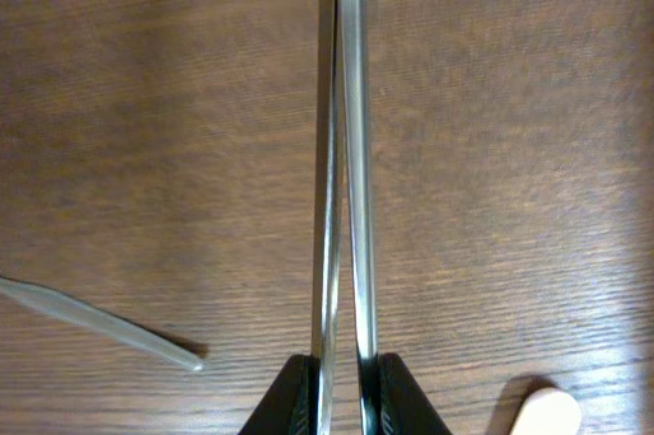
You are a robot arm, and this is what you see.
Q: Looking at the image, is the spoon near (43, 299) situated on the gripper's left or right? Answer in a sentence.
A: With respect to the fingers, the spoon near (43, 299) is located on the left.
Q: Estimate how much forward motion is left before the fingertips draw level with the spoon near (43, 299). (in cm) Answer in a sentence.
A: For the fingertips to be even with the spoon near (43, 299), the arm must advance 6.3 cm.
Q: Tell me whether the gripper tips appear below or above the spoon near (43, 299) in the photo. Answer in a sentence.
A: In the photo, the gripper tips are below the spoon near (43, 299).
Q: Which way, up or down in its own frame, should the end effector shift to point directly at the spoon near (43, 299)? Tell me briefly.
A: The gripper should go down.
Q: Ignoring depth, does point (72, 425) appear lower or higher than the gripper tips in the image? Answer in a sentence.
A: In the image, point (72, 425) appears lower than the gripper tips.
